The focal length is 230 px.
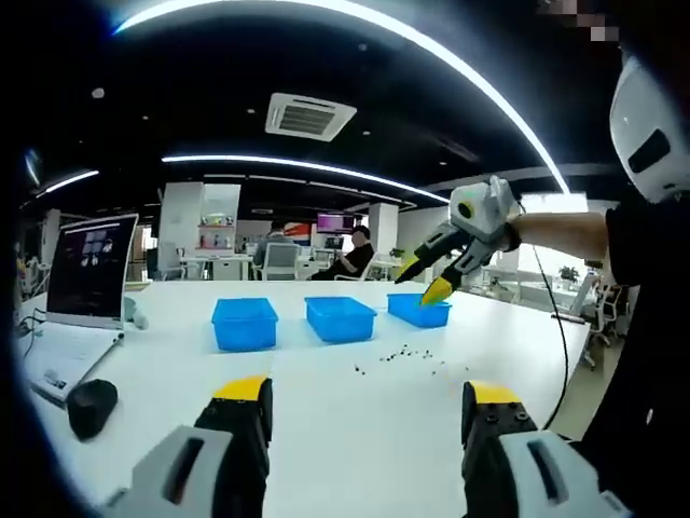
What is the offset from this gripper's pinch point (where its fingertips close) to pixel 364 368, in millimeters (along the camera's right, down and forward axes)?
(9, 87, 205)

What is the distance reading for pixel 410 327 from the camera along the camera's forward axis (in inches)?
21.08

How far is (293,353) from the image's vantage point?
0.356 m

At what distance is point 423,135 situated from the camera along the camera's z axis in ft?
8.075

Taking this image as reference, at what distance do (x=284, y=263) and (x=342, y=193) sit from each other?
108.76 inches

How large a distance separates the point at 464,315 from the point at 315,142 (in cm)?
318.8

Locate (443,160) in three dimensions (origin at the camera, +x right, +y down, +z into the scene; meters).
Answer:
(1.315, -1.874, 3.074)

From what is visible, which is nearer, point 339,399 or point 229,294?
point 339,399

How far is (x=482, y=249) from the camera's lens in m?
0.270

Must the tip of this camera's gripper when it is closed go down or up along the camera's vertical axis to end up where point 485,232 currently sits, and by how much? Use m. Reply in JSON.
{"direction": "up", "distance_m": 0.110}

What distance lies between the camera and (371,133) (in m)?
2.548

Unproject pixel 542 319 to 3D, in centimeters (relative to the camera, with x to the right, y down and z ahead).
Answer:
(66.2, 14.9, 61.9)

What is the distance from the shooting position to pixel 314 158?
3382 millimetres

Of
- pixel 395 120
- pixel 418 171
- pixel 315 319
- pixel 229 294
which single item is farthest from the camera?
pixel 418 171

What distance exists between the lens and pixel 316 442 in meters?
0.169

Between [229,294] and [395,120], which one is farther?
[395,120]

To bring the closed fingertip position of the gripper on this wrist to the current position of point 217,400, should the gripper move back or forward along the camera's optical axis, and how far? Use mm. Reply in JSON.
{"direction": "back", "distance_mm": 53}

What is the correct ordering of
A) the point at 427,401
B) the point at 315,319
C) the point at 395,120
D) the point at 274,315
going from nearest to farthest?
the point at 427,401 → the point at 274,315 → the point at 315,319 → the point at 395,120

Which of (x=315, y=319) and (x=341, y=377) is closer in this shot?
(x=341, y=377)

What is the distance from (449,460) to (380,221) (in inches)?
193.05

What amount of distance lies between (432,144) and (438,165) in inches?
28.64

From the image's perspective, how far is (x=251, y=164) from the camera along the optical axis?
3.477m

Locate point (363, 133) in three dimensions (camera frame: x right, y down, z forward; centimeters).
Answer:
(4.3, -191.6, 255.5)

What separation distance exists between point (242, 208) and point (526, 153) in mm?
5463

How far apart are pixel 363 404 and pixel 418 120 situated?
2848 millimetres

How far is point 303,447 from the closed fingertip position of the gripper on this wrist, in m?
0.120

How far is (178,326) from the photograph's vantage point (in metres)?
0.375
